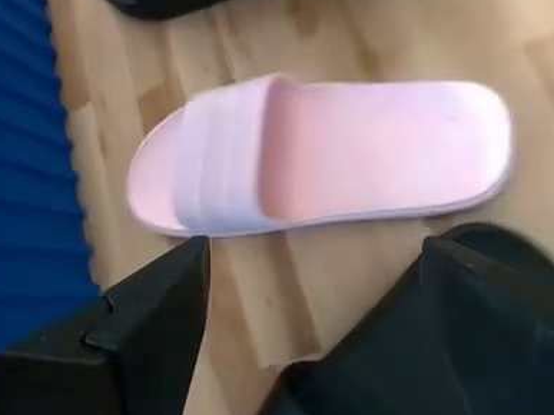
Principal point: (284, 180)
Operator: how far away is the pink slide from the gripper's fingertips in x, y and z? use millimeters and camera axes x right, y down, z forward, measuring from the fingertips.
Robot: -11, -34, 174
